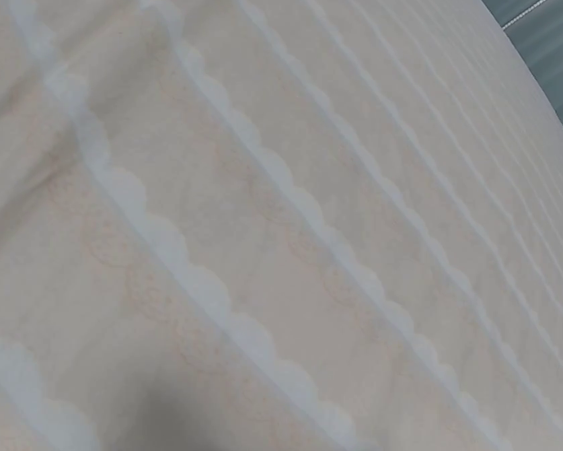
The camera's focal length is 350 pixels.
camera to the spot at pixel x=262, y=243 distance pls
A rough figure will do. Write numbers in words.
Eighteen centimetres
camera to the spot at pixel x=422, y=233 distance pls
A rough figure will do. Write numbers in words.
Twenty-four centimetres
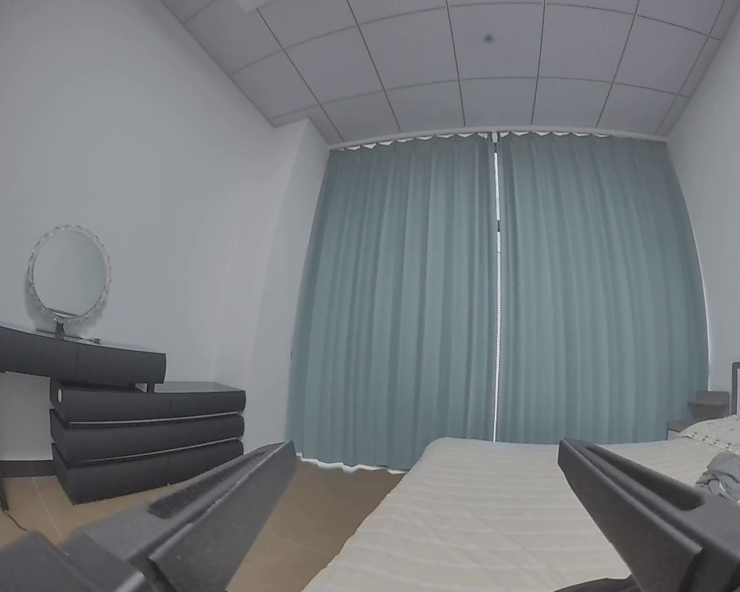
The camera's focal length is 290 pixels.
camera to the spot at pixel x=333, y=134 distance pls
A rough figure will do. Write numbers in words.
Two hundred sixty-six centimetres
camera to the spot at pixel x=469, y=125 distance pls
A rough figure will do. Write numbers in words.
Two hundred twenty-six centimetres
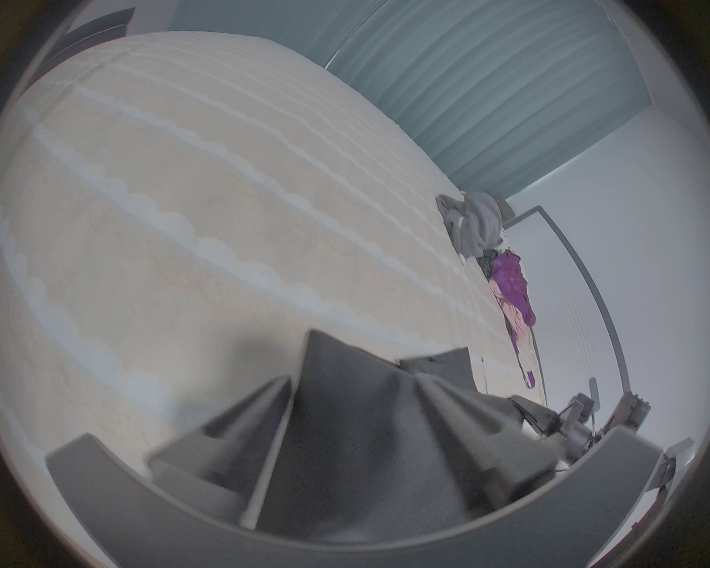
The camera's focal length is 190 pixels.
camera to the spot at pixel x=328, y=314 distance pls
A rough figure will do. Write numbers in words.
Twelve centimetres
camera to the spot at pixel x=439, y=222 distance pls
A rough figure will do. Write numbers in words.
Thirty-eight centimetres
